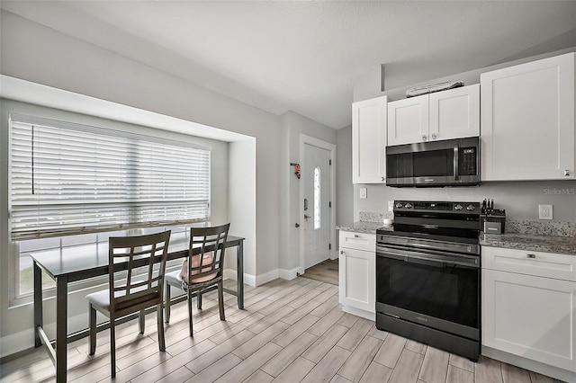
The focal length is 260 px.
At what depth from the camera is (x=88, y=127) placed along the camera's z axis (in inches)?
104

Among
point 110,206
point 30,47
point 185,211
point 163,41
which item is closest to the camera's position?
point 30,47

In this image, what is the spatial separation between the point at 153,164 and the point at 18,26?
167cm

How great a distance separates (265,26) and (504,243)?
260 centimetres

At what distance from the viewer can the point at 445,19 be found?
7.45 feet

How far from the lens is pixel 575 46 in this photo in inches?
96.7

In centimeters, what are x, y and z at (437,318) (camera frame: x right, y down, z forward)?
(128, 109, 225)

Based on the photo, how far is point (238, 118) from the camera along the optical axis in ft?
11.3

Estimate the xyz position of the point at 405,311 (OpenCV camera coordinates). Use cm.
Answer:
(108, 110, 241)

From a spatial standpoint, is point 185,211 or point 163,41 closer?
point 163,41

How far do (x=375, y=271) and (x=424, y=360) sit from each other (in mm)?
785

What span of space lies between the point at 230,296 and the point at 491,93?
354cm

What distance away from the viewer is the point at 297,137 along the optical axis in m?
4.16

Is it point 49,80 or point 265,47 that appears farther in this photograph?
point 265,47

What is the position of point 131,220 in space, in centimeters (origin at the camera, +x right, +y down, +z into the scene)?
(-180, 34, 303)

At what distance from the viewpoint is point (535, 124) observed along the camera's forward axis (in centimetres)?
212

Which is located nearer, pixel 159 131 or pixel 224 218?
pixel 159 131

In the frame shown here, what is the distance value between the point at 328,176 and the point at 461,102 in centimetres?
273

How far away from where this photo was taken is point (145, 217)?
3.16 meters

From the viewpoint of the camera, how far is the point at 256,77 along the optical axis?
3086 mm

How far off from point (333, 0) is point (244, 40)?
32.8 inches

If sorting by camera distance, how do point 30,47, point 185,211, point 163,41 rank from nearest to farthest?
point 30,47 < point 163,41 < point 185,211

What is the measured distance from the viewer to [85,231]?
2.61 meters
